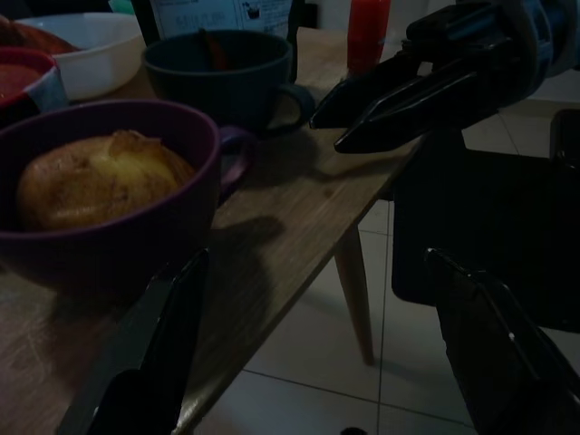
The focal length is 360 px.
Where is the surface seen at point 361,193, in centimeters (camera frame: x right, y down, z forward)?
(4.4, -1.6, 23.1)

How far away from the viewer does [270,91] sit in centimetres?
22.5

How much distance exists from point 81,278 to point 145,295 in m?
0.071

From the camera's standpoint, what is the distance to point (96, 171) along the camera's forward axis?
14.9 cm

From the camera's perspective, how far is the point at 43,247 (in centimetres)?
11.0

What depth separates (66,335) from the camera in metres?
0.156

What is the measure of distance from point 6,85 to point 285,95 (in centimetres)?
16.1

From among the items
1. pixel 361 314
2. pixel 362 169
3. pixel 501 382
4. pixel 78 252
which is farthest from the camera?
pixel 361 314

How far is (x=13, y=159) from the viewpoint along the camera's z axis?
0.165m

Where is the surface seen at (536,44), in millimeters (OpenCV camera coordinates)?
(117, -84, 173)

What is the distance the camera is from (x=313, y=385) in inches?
34.62

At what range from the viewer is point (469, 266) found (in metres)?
0.086

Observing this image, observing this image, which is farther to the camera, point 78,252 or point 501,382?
point 78,252

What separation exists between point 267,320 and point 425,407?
0.848m

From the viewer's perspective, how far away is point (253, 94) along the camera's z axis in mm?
219

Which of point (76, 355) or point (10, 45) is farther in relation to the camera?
point (10, 45)

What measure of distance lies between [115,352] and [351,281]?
56.9 cm

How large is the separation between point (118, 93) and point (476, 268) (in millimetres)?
380

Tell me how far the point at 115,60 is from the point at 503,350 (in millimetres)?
389

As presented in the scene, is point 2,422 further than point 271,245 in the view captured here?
No

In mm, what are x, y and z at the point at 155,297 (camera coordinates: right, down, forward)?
(-29, 16, 76)

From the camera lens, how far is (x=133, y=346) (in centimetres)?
6.5

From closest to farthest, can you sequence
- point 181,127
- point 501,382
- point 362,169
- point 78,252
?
1. point 501,382
2. point 78,252
3. point 181,127
4. point 362,169
